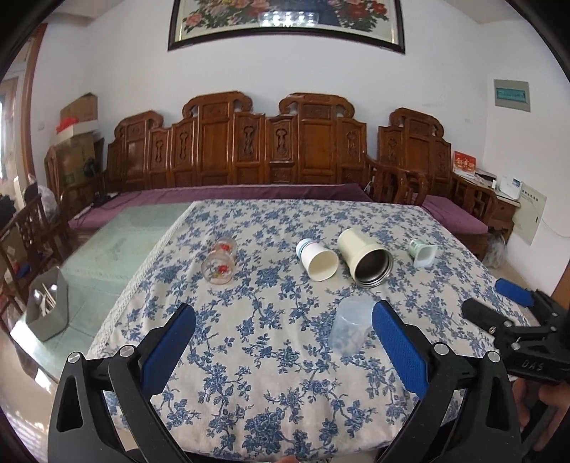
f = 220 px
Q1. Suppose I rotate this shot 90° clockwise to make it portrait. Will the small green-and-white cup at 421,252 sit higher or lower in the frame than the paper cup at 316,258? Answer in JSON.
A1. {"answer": "lower"}

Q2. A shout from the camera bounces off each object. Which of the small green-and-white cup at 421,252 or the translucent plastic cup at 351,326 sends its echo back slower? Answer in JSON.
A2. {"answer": "the small green-and-white cup"}

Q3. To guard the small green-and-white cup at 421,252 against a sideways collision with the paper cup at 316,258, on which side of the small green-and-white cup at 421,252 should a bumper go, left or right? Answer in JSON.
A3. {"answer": "left"}

